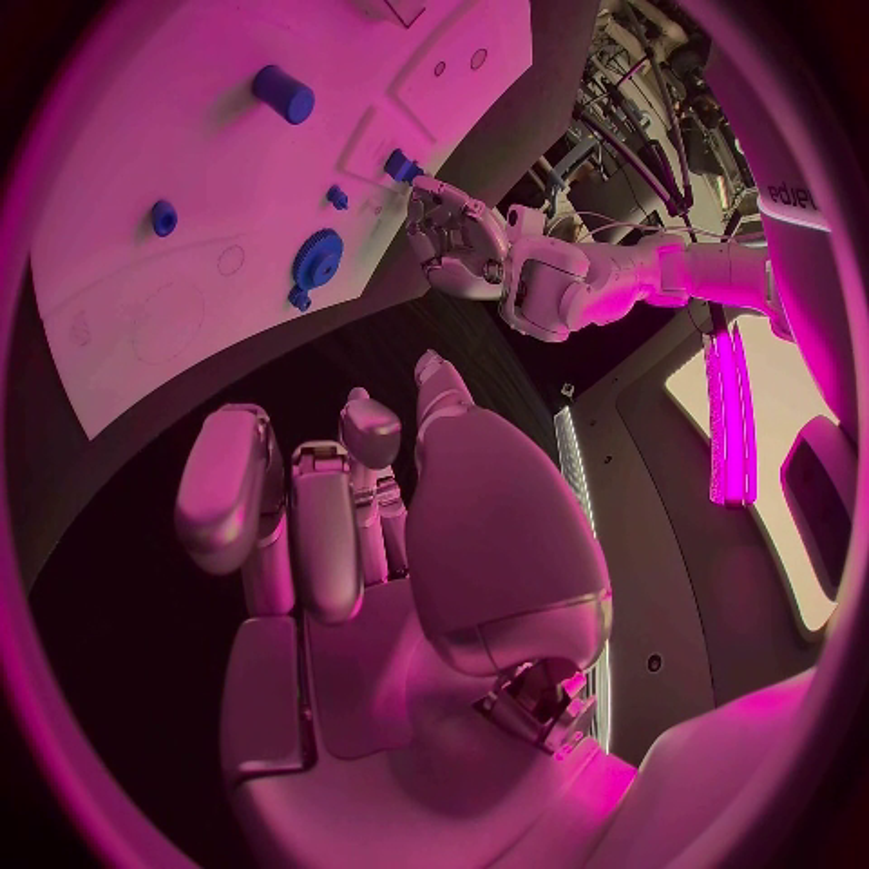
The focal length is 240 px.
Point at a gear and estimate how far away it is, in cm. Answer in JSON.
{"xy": [317, 263], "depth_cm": 20.7}
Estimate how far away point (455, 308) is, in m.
2.05
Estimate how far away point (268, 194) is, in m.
0.12
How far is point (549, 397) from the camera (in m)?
2.67
